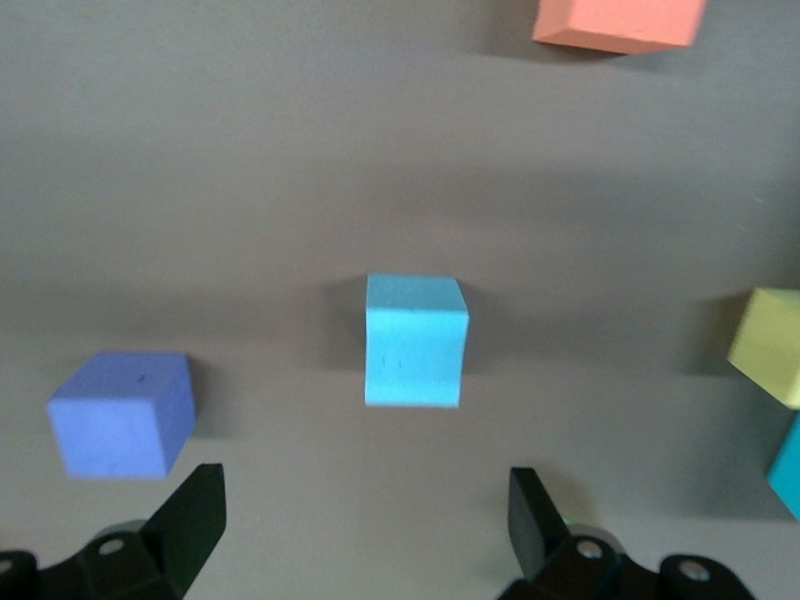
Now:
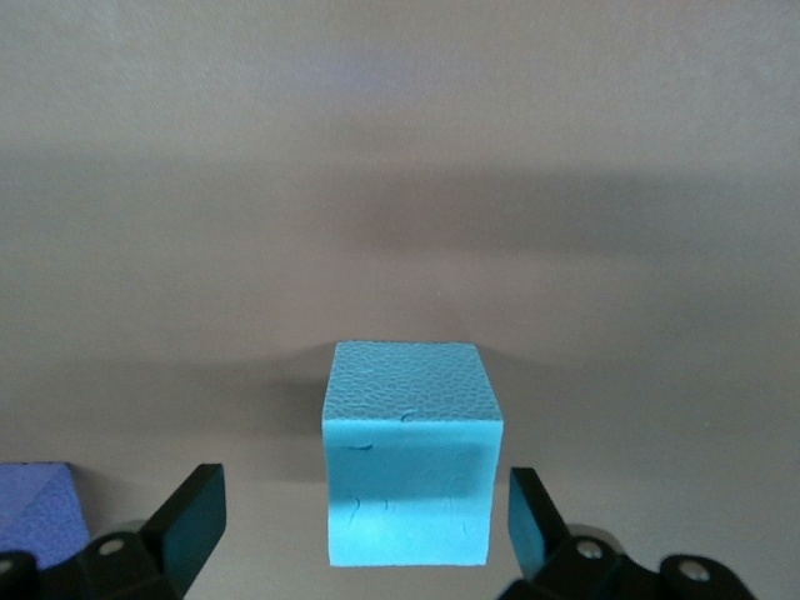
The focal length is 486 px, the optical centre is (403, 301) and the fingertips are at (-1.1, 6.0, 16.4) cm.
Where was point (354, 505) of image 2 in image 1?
[382, 362]
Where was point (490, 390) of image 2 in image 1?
[463, 303]
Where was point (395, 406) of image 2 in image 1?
[407, 305]
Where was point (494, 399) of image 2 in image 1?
[465, 307]
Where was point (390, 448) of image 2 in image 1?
[404, 327]
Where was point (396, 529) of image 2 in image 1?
[406, 379]
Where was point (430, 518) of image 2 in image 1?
[426, 373]
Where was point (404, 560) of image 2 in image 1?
[410, 400]
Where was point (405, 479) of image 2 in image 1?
[412, 347]
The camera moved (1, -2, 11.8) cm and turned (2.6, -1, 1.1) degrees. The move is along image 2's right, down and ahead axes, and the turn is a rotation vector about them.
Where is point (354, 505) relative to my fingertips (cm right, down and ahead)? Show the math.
In image 1: (382, 362)
Lens distortion: small
With the camera's turn undone = (382, 362) rotated by (-2.6, 1, -1.1) degrees = (392, 385)
Parallax in y = 385 - 505 = -120 px
Pixels from centre = 385 - 301 = 84 px
Depth = (focal length * move down - pixels from centre * move ahead) / parallax = (486 * (-2) - 84 * 11.8) / (-120) = (-972 - 991.2) / (-120) = -1963.2 / (-120) = 16.4 cm
Right of the camera = (x - centre x) * depth / focal length = (354 - 403) * 16.4 / 486 = -1.7 cm
Down from the camera = (y - centre y) * depth / focal length = (505 - 301) * 16.4 / 486 = 6.9 cm
From the fingertips = (right, down, depth) - fingertips = (-1.7, 6.9, 16.4) - (-1.1, 6.0, 16.4) = (-0.6, 0.9, 0.0) cm
Between the fingers? yes
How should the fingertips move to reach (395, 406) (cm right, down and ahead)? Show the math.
In image 1: (407, 305)
Lens distortion: small
With the camera's turn undone = (407, 305) rotated by (-2.6, 1, -1.1) degrees = (416, 327)
Parallax in y = 327 - 406 = -79 px
Pixels from centre = 327 - 301 = 26 px
Depth = (focal length * move down - pixels from centre * move ahead) / parallax = (486 * (-2) - 26 * 11.8) / (-79) = (-972 - 306.8) / (-79) = -1278.8 / (-79) = 16.2 cm
Right of the camera = (x - centre x) * depth / focal length = (395 - 403) * 16.2 / 486 = -0.3 cm
Down from the camera = (y - centre y) * depth / focal length = (406 - 301) * 16.2 / 486 = 3.5 cm
From the fingertips = (right, down, depth) - fingertips = (-0.3, 3.5, 16.2) - (-1.1, 6.0, 16.4) = (0.8, -2.5, -0.2) cm
Between the fingers? no
